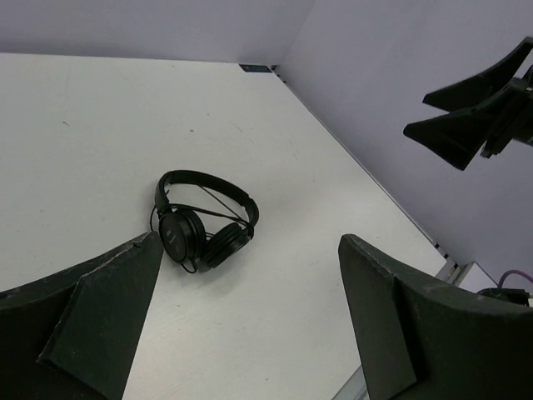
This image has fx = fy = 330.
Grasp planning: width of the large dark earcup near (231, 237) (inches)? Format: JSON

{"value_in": 1.3}

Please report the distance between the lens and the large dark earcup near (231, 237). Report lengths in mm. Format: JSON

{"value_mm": 425}

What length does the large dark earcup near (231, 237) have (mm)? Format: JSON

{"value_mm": 65}

